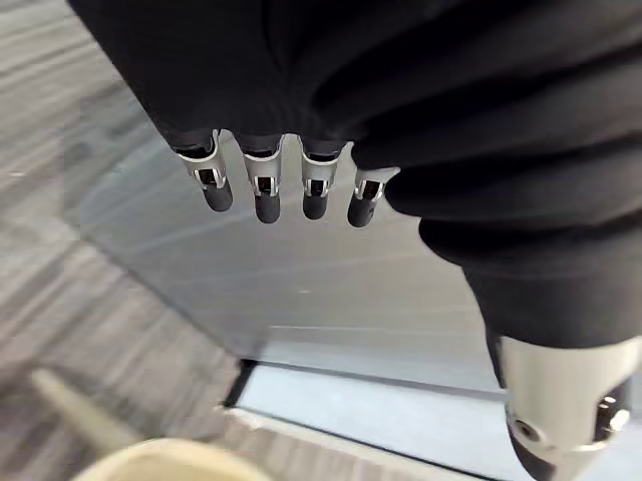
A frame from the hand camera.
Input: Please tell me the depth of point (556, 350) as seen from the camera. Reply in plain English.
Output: The range from the camera to point (556, 350) is 11.1 cm.
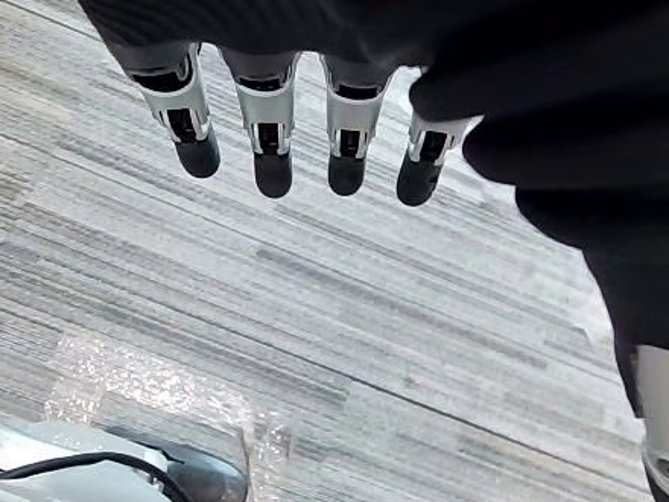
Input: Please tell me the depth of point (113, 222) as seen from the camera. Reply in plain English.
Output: The range from the camera to point (113, 222) is 59.3 cm.
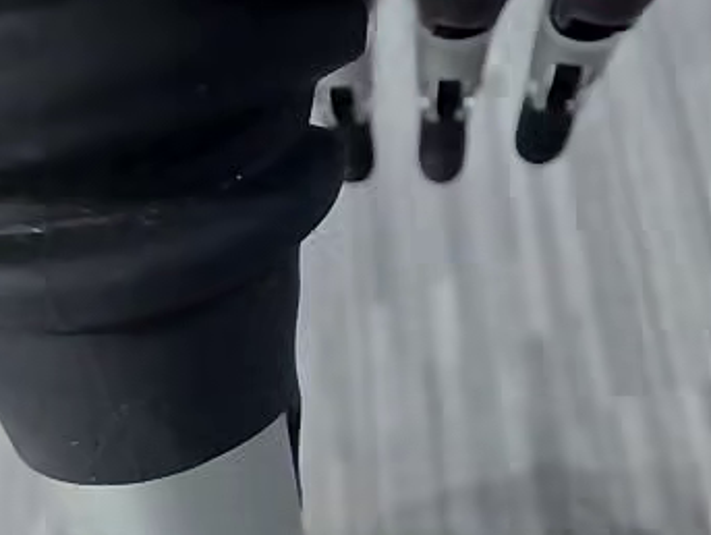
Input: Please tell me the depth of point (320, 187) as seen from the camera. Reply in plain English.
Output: The range from the camera to point (320, 187) is 6.3 cm.
